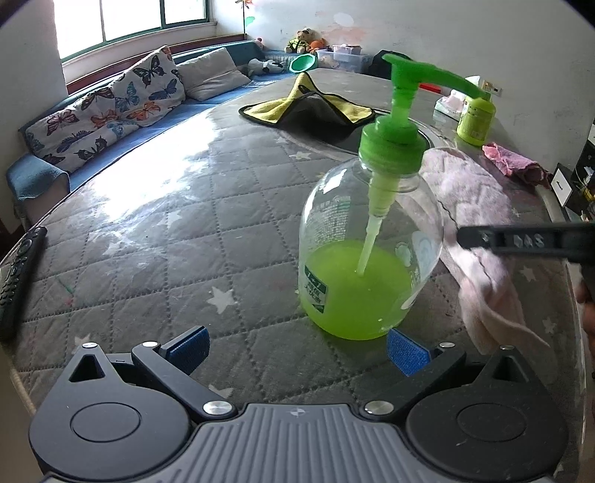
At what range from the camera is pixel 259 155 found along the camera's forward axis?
1.153 ft

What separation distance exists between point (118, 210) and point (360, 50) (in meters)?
2.591

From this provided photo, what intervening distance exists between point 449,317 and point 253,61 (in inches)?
105.75

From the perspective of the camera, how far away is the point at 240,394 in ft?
0.510

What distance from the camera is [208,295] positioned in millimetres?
203

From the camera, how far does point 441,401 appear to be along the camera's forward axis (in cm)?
5.8

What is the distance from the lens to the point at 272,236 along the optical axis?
248mm

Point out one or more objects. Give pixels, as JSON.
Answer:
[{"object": "remote", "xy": [16, 275]}, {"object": "clear pump bottle", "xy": [366, 256]}]

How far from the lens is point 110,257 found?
22.6cm

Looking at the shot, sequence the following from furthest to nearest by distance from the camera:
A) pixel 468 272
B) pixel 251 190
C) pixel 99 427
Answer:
pixel 251 190, pixel 468 272, pixel 99 427

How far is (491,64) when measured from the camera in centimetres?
140.3

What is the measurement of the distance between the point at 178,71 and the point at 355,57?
1.402m

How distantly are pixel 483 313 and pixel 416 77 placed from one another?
153mm

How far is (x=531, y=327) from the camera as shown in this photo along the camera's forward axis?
0.593 feet

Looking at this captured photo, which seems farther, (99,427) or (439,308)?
(439,308)

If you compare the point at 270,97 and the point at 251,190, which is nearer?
the point at 251,190

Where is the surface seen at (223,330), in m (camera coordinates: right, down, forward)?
(-0.052, 0.048, 0.184)

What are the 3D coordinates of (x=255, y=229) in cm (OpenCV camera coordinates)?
(-4.0, -3.1, 25.3)
